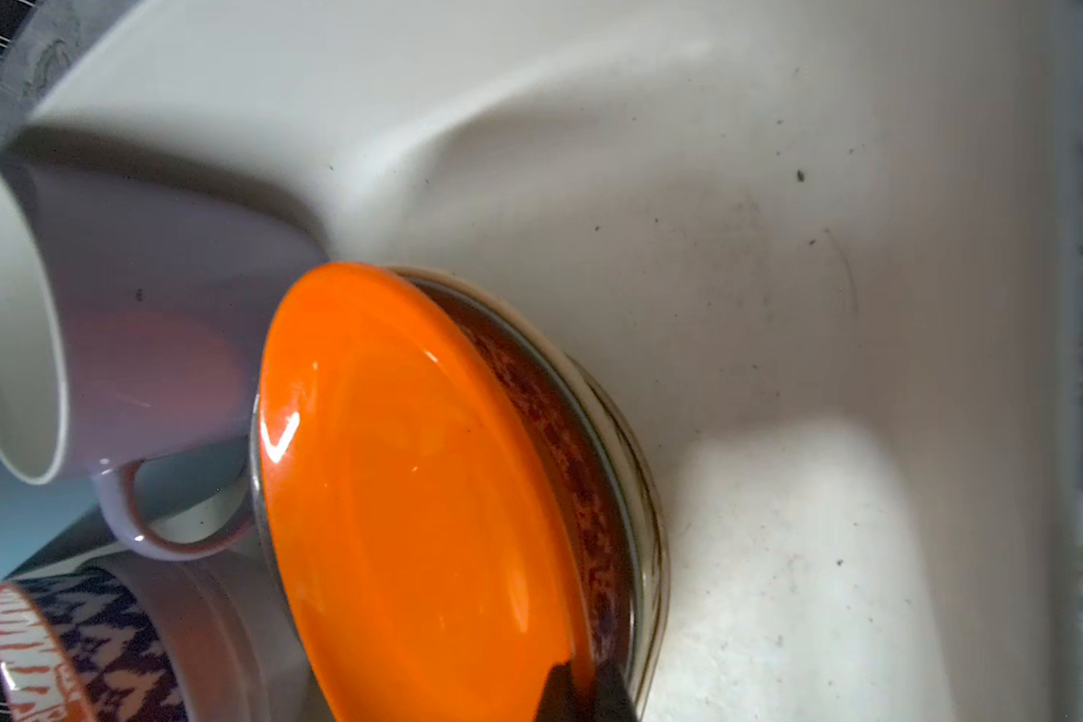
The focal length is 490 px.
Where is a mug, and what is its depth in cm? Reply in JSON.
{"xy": [111, 286], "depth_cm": 13.2}
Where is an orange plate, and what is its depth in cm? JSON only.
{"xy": [420, 540], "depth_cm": 14.7}
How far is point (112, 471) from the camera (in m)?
0.151
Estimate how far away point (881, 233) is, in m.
0.113
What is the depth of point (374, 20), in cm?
11.4
